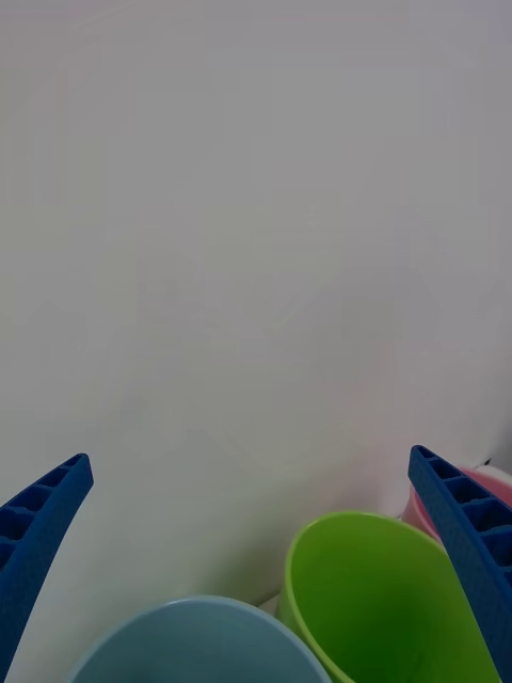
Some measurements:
| blue bin pixel | (202, 645) |
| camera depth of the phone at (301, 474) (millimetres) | not in this picture |
| pixel of the green bin | (379, 598) |
